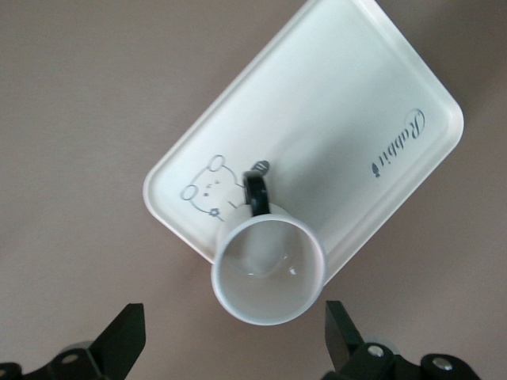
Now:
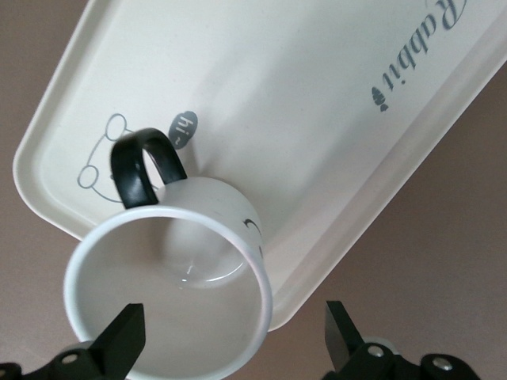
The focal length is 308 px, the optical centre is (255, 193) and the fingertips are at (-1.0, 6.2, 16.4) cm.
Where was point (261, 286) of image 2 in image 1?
[321, 262]
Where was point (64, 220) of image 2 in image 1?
[168, 220]
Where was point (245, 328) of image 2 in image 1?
[302, 293]
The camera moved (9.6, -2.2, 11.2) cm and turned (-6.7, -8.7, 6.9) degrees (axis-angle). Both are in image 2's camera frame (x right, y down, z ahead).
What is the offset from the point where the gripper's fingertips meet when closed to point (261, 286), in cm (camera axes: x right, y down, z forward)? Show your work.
Match in image 1: (321, 262)
Lens distortion: small
Corrected for the turn = (321, 262) rotated by (6.7, 8.7, -6.9) degrees = (376, 216)
Parallax in x = 376 - 261 = 115 px
Pixels from centre = 376 - 255 = 121 px
Depth = (focal length * move right - pixels from centre * move ahead) / parallax = (308 * 9.6 - 121 * 11.2) / 115 = (2956.8 - 1355.2) / 115 = 1601.6 / 115 = 13.9 cm
Right of the camera = (x - centre x) * depth / focal length = (261 - 255) * 13.9 / 308 = 0.3 cm
Down from the camera = (y - centre y) * depth / focal length = (286 - 193) * 13.9 / 308 = 4.2 cm
Offset = (right, down, depth) - fingertips = (0.3, 4.2, 13.9) - (-1.0, 6.2, 16.4) = (1.3, -2.0, -2.5) cm
Between the fingers? no
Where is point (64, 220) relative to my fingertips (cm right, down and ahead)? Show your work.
Match in image 1: (168, 220)
Lens distortion: small
Corrected for the turn = (168, 220) rotated by (6.7, 8.7, -6.9) degrees = (219, 191)
Parallax in x = 219 - 64 = 155 px
Pixels from centre = 219 - 255 = -36 px
Depth = (focal length * move right - pixels from centre * move ahead) / parallax = (308 * 9.6 - (-36) * 11.2) / 155 = (2956.8 - (-403.2)) / 155 = 3360 / 155 = 21.7 cm
Right of the camera = (x - centre x) * depth / focal length = (64 - 255) * 21.7 / 308 = -13.5 cm
Down from the camera = (y - centre y) * depth / focal length = (220 - 193) * 21.7 / 308 = 1.9 cm
Offset = (right, down, depth) - fingertips = (-13.5, 1.9, 21.7) - (-1.0, 6.2, 16.4) = (-12.5, -4.3, 5.3) cm
Between the fingers? no
